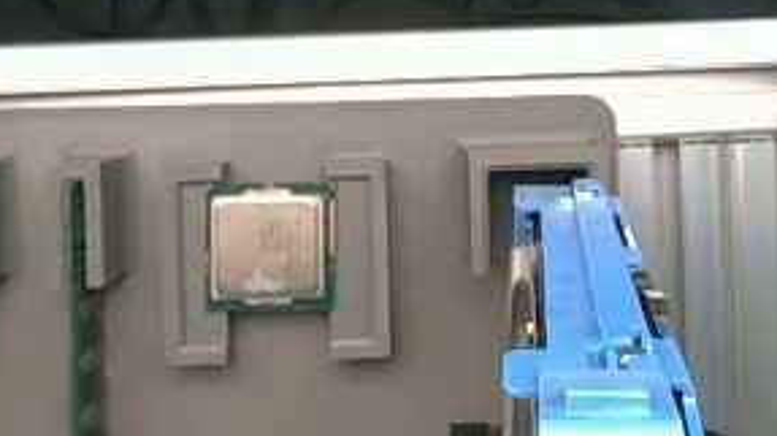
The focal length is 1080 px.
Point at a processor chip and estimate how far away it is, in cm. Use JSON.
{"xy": [266, 228], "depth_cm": 31.3}
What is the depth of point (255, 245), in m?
0.31
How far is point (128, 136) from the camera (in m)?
0.32
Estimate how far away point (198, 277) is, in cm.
31.2
